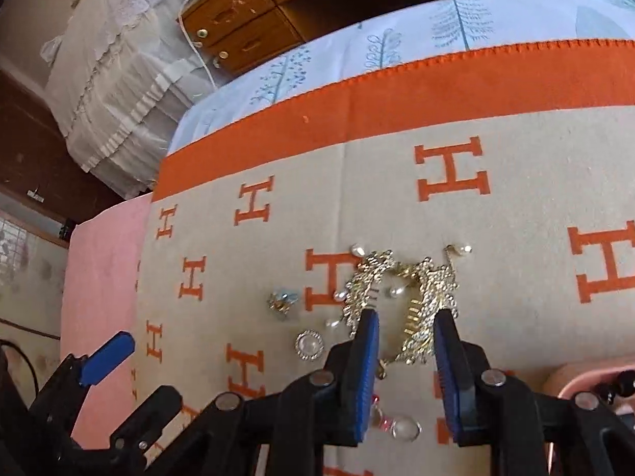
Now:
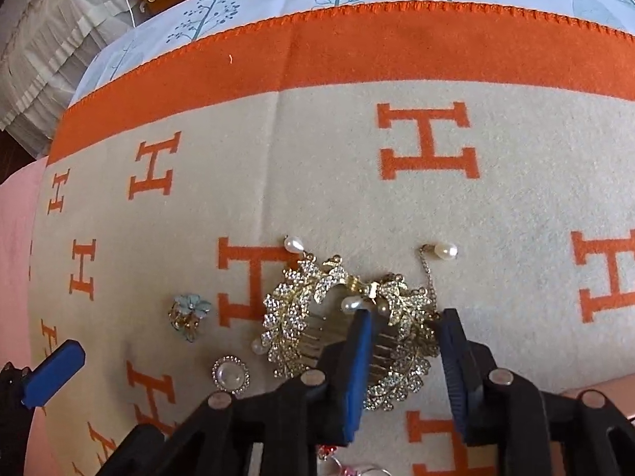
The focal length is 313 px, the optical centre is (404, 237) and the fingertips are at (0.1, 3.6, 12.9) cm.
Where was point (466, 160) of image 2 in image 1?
[480, 181]
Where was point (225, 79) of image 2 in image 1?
[303, 134]
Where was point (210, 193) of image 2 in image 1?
[298, 218]
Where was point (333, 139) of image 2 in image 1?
[384, 175]
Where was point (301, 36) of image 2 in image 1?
[357, 97]
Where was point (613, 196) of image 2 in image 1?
[608, 194]
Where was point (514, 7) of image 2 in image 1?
[520, 44]
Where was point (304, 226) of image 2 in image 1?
[365, 237]
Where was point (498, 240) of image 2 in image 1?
[505, 238]
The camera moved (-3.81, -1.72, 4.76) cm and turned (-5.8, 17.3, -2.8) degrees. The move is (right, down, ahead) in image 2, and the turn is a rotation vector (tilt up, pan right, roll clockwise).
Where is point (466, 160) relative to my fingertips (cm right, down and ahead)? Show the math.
Match in image 1: (480, 181)
Lens distortion: small
With the camera's turn undone = (480, 181) rotated by (5.8, -17.3, 2.8) degrees = (388, 151)
Disparity in x = 388 - 466 = -78 px
Pixels from centre = 388 - 404 = -16 px
Depth = (focal length · move right - pixels from centre · move ahead) / disparity = (313 · (-3.81) - (-16) · 4.76) / (-78) = (-1192.53 - (-76.16)) / (-78) = -1116.37 / (-78) = 14.3 cm
Right of the camera = (x - centre x) · depth / focal length = (466 - 404) · 14.3 / 313 = 2.8 cm
Down from the camera = (y - centre y) · depth / focal length = (160 - 237) · 14.3 / 313 = -3.5 cm
From the fingertips = (right, down, depth) - fingertips = (2.8, -3.5, 14.3) - (0.1, 3.6, 12.9) = (2.7, -7.1, 1.4) cm
Is that point where the fingertips would close? no
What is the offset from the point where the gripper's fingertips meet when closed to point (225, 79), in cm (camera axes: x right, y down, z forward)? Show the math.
Match in image 1: (303, 134)
Lens distortion: too large to triangulate
Estimated depth ≈ 16.1 cm
Right of the camera ≈ -11.8 cm
Down from the camera ≈ -10.4 cm
From the fingertips = (right, down, depth) - fingertips = (-11.8, -10.4, 16.1) - (0.1, 3.6, 12.9) = (-11.9, -14.0, 3.2) cm
Is that point where the fingertips would close? no
